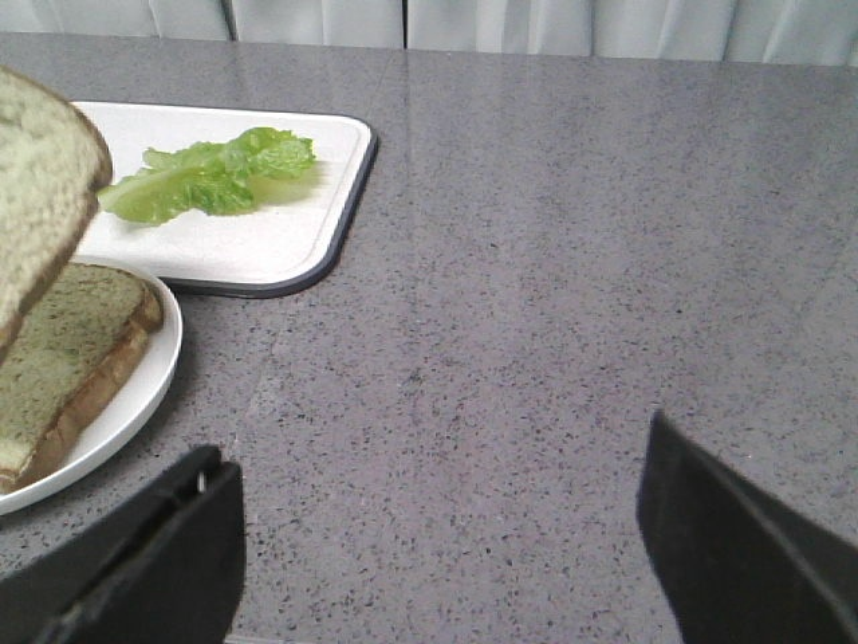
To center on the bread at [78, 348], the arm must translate left.
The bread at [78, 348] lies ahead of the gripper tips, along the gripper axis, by 215 mm.
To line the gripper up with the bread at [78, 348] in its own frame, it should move 184 mm left and 70 mm down.
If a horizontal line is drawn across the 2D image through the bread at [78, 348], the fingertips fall below it.
